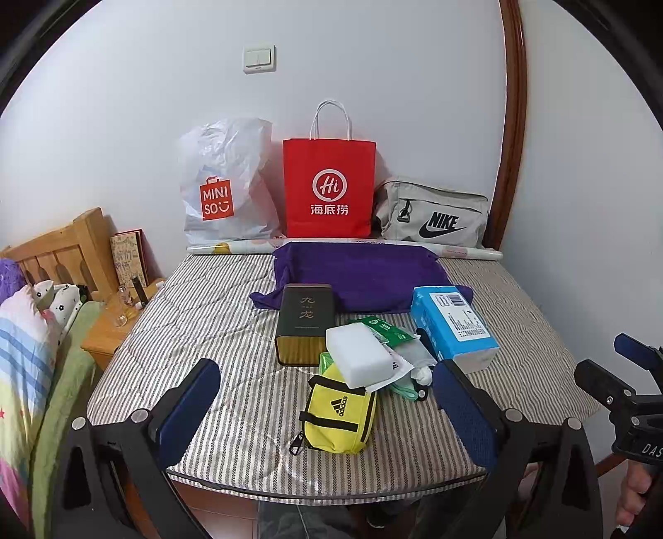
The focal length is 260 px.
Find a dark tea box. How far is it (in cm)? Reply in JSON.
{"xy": [306, 321], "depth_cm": 33.6}
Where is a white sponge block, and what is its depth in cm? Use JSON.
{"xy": [359, 357], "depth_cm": 25.9}
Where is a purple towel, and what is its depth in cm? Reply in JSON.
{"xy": [361, 276], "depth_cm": 54.3}
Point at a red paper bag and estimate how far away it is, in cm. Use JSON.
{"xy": [330, 191], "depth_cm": 60.9}
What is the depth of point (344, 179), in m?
0.592
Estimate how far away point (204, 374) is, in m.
0.090
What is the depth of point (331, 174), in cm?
58.4
